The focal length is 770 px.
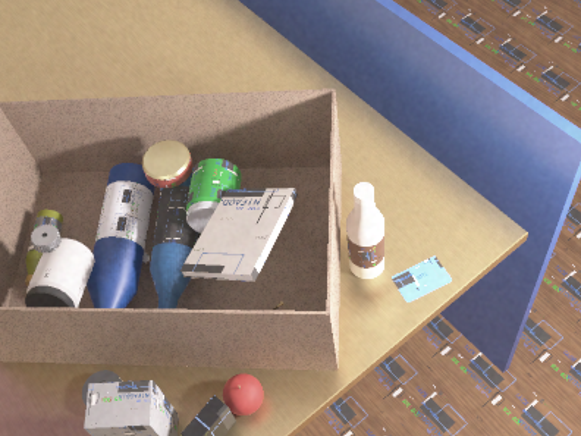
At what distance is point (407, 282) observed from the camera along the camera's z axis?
4.317 feet

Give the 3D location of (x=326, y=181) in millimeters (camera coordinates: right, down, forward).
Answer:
(66, -68, 1435)

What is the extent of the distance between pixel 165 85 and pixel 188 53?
0.319 ft

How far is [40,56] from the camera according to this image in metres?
1.69

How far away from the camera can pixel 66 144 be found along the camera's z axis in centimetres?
142.7

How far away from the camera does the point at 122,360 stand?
127.1cm

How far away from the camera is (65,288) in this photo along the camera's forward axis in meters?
1.20

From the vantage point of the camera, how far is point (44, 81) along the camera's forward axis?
5.412ft

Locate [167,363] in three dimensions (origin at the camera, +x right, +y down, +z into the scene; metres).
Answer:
(-0.203, 0.240, 1.269)

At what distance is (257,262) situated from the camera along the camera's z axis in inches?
43.45

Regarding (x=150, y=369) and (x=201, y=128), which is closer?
(x=150, y=369)

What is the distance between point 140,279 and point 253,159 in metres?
0.31

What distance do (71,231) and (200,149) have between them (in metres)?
0.29

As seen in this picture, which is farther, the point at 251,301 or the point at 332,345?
the point at 251,301

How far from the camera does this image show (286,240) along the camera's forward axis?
137.9cm

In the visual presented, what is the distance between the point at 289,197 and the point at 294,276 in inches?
7.92
